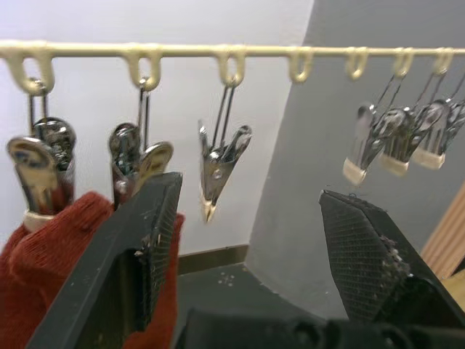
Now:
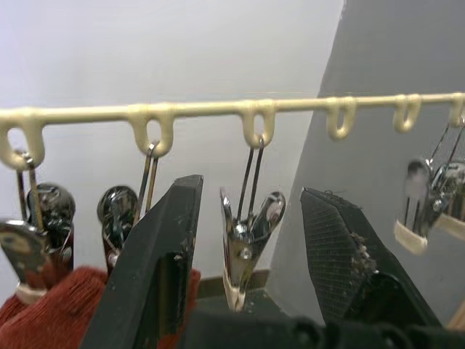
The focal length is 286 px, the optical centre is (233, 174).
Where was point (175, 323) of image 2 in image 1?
on the gripper
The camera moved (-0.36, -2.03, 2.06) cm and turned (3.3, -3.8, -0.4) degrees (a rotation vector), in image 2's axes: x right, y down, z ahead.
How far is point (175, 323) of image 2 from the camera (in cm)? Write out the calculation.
In image 1: it moves with the camera, so can't triangulate
Estimated depth ≈ 7.0 cm
